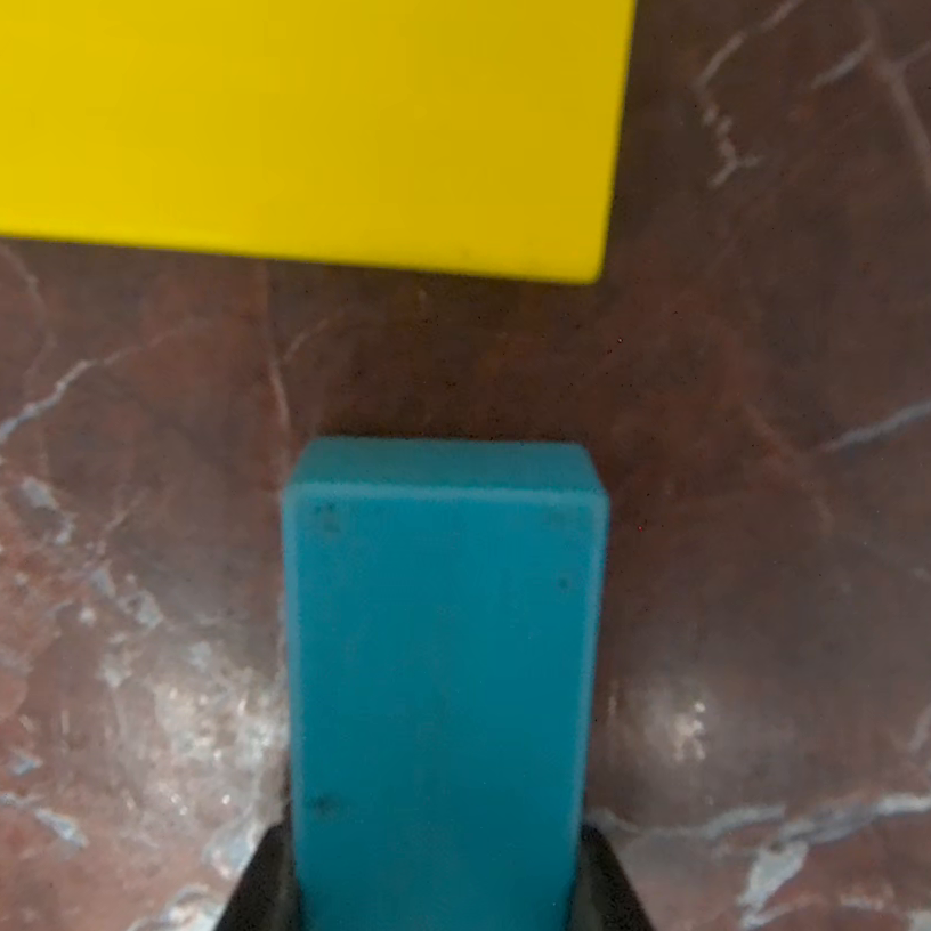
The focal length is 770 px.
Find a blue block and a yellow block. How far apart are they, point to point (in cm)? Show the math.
Blue block: pixel (439, 539), depth ≈ 6.9 cm
Yellow block: pixel (226, 30), depth ≈ 5.9 cm
Gap across the image ≈ 4.1 cm
Depth gap = 6.9 - 5.9 = 1.0 cm
Distance = √(gap across the image² + depth gap²) = √(4.1² + 1.0²) = 4.2 cm
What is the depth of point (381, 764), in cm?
7.5
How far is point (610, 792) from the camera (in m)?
0.094
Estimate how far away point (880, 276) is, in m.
0.077
